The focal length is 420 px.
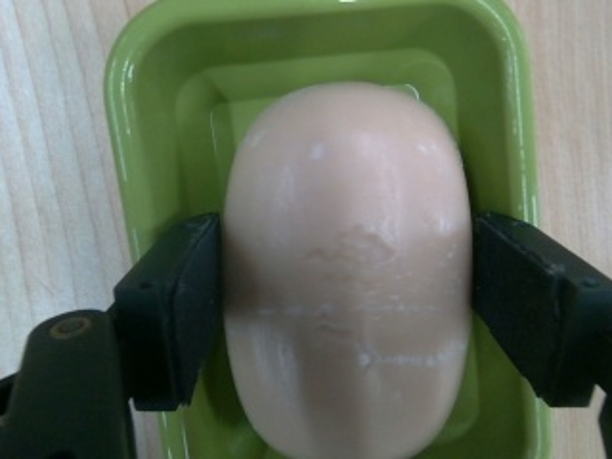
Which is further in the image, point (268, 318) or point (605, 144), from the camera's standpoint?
point (605, 144)

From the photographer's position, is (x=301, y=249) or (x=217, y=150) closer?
(x=301, y=249)

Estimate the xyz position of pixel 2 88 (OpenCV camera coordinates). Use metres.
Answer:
(-0.087, -0.041, 0.123)

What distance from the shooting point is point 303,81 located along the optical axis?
11.0 centimetres

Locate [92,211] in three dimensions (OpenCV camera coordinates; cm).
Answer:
(-6.3, -0.5, 12.6)

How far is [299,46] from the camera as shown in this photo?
0.101m

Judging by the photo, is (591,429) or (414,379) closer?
(414,379)

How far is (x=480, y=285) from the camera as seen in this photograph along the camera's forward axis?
0.283 feet

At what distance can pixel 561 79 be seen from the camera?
12.5 cm

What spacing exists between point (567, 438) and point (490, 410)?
0.048 m

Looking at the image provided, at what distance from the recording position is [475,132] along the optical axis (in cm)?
10.6

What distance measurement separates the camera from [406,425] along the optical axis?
3.23 inches

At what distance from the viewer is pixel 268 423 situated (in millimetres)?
86

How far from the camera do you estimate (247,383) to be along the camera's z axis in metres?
0.087

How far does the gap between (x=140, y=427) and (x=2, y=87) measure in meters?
0.108

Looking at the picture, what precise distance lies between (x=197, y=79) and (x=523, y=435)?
11.9 cm

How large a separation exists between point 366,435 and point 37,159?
11.7 centimetres

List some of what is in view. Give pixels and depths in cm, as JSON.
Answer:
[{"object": "pale pink soap bar", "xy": [350, 278], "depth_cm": 7.6}, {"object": "green soap dish", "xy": [136, 125], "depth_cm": 8.6}]
